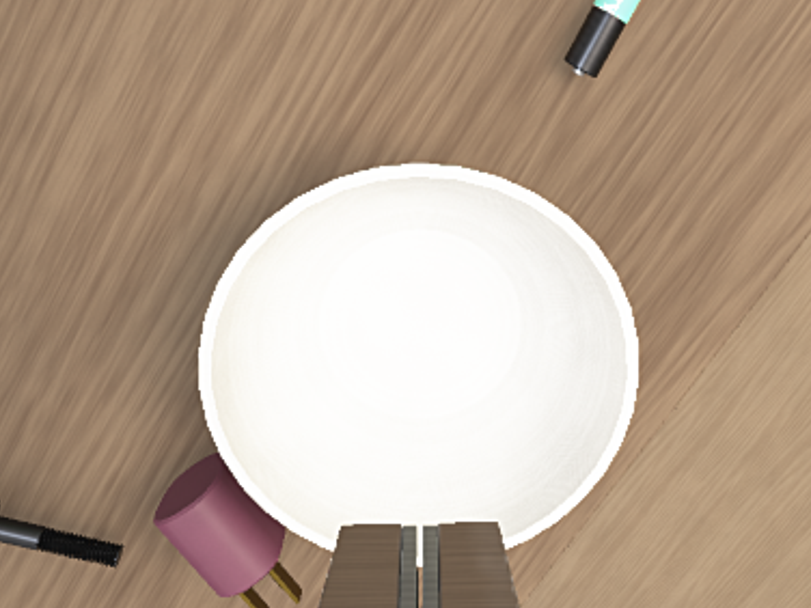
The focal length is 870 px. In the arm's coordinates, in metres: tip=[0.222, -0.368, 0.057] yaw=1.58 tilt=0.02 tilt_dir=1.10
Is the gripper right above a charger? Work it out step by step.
Charger: at (225, 533)
Going straight down, the gripper lands at: (416, 287)
Error right in the picture ≈ -0.058 m
Error up in the picture ≈ -0.066 m
Picture right, in the arm's axes = (cos(yaw), sin(yaw)) = (cos(1.58), sin(1.58)) = (-0.009, 1.000)
Picture up, in the arm's axes = (-sin(yaw), cos(yaw)) = (-1.000, -0.009)
Move = error right × picture right + error up × picture up = -0.058 × (-0.009, 1.000) + (-0.066) × (-1.000, -0.009) = (0.067, -0.057) m
Goal = tip + move = (0.222, -0.368) + (0.067, -0.057) = (0.289, -0.425) m
Length of the move = √(0.067² + (-0.057)²) = 0.088 m
Lined up (within 0.02 m)? 0.088 ≥ 0.02, so no
